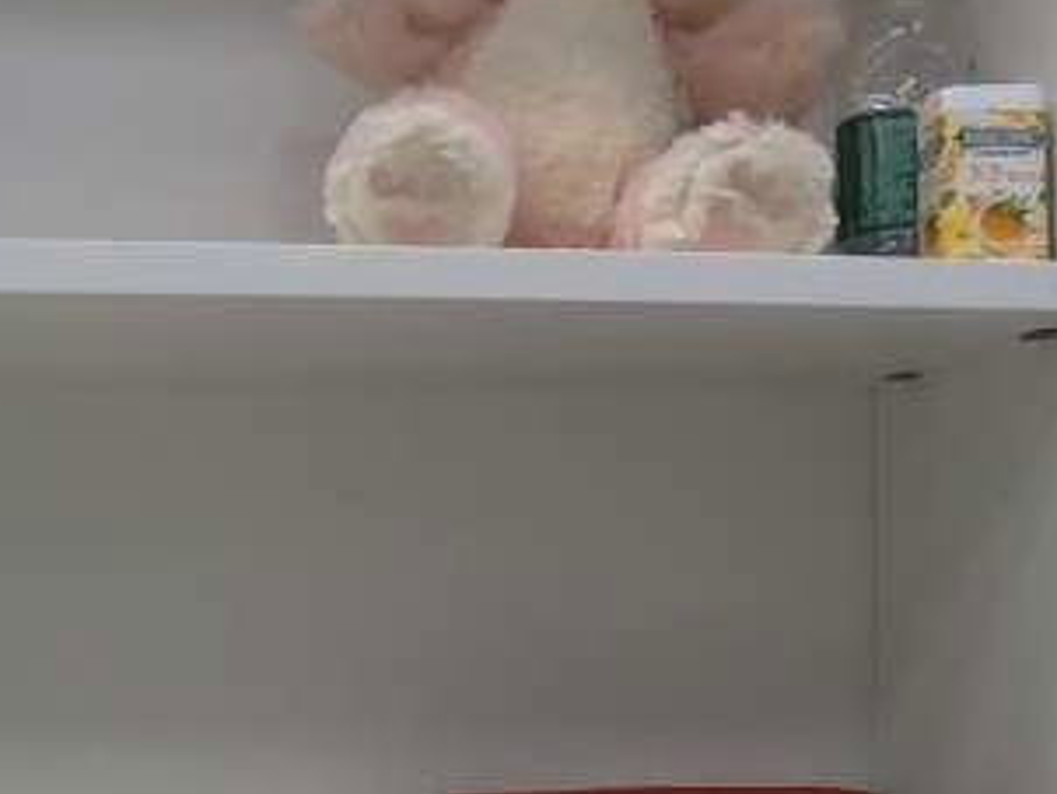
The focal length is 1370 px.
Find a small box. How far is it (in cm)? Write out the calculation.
Position in the image: (981, 201)
Edge pixels: (922, 171), (1048, 171)
Apparent span = 1048 - 922 = 126 px
True span ≈ 4.8 cm
Depth = focal length · true span / apparent span = 1370 · 4.8 / 126 = 52.2 cm
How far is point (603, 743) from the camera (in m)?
0.714
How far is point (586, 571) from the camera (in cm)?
71.4
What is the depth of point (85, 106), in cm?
69.1
